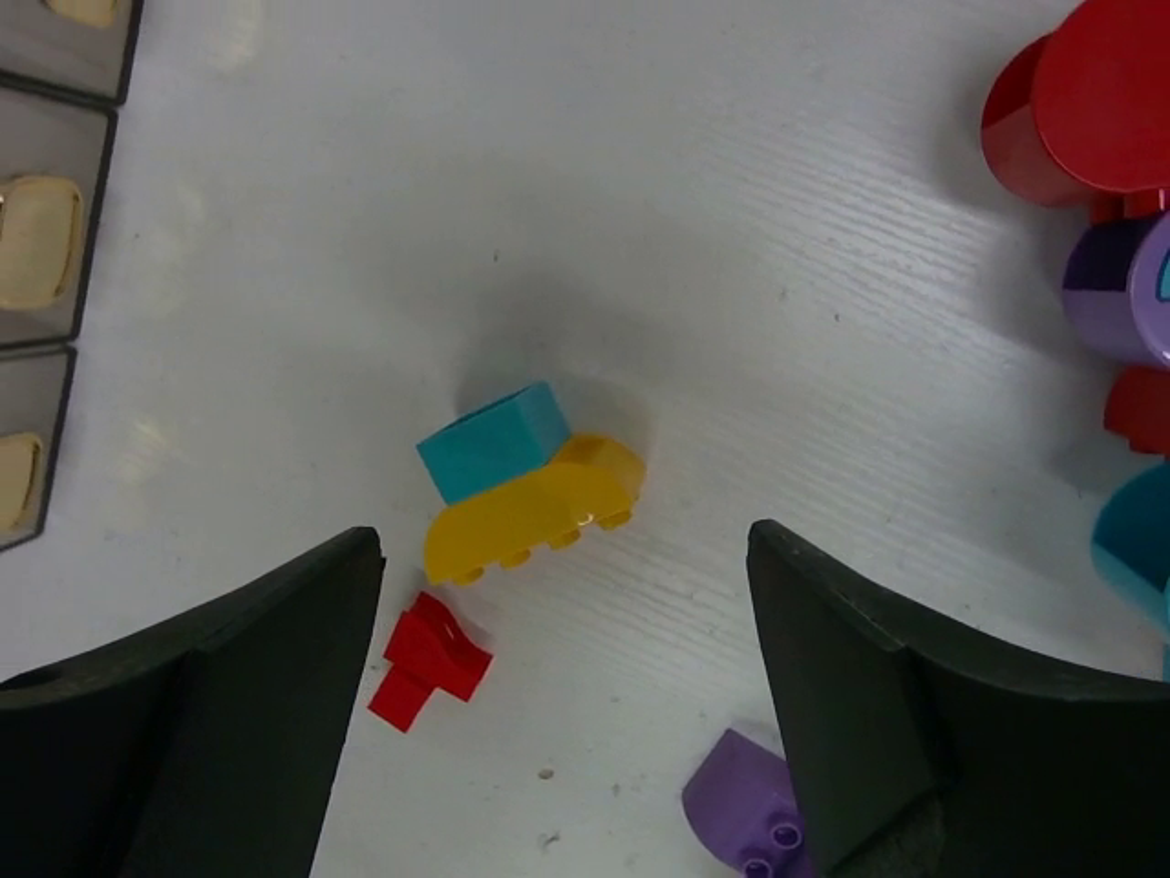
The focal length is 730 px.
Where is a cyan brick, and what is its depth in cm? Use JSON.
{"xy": [494, 439], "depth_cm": 18.9}
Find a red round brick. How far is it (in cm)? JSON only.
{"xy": [1079, 119], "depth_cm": 13.5}
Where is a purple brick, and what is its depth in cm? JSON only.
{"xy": [750, 814], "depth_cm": 21.9}
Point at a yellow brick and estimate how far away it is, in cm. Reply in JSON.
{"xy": [532, 509], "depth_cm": 19.2}
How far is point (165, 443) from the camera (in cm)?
24.7
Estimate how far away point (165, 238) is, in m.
0.228
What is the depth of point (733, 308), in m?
0.199
